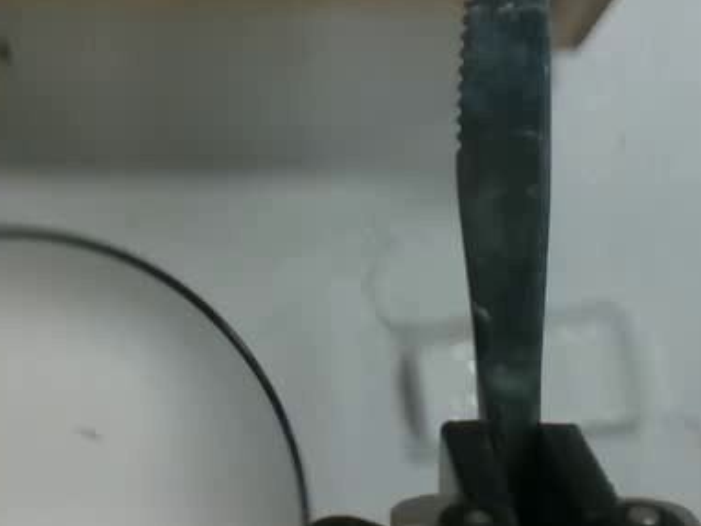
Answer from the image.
The z-distance from the camera to the metal knife at (508, 194) is 177 mm.
The photo places the spot at pixel (593, 98) at a depth of 363 mm.
The spot at pixel (65, 521) appears at a camera distance of 339 mm.
